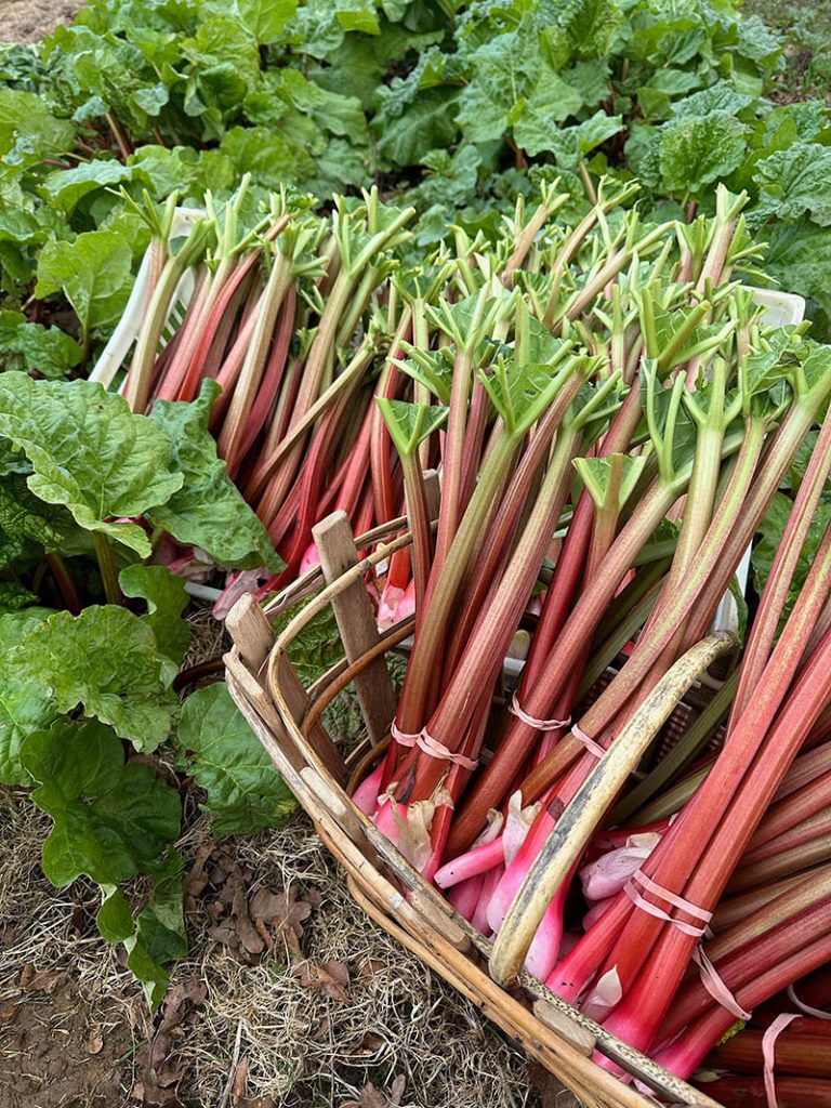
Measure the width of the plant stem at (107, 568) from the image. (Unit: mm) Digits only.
16
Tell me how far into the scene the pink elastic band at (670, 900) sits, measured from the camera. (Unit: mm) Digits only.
840
